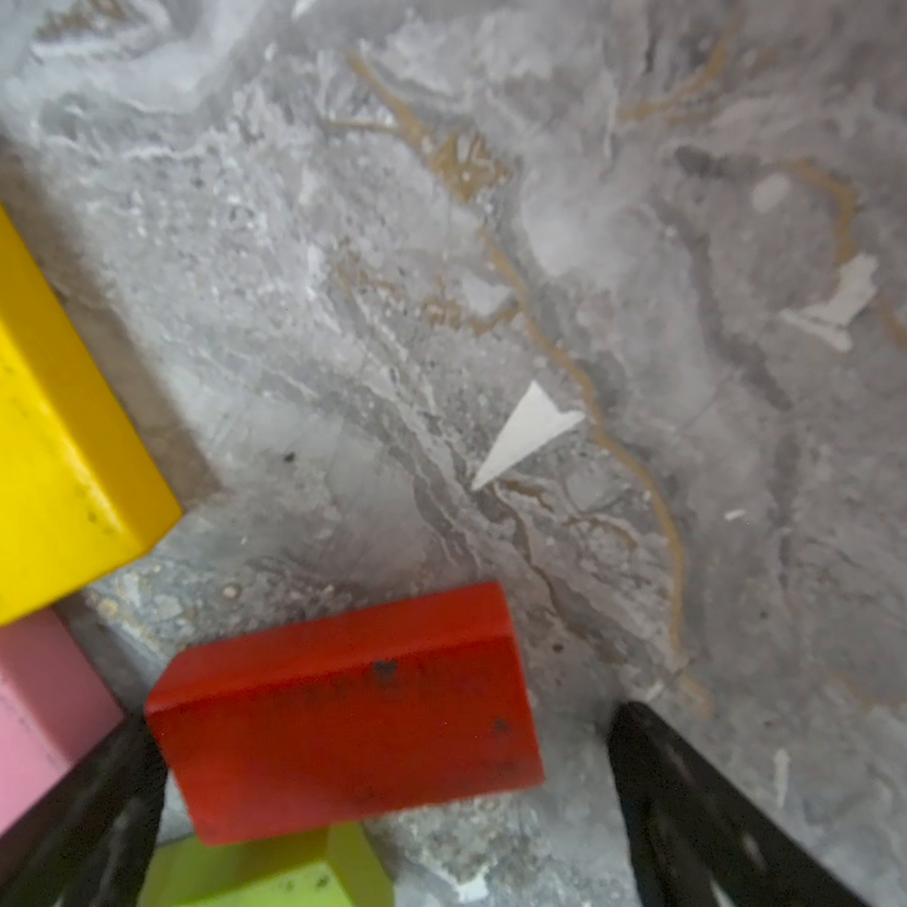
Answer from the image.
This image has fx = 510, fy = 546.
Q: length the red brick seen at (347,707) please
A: Best guess, 2.3 inches.
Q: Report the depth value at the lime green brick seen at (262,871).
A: Estimated at 3.6 inches.
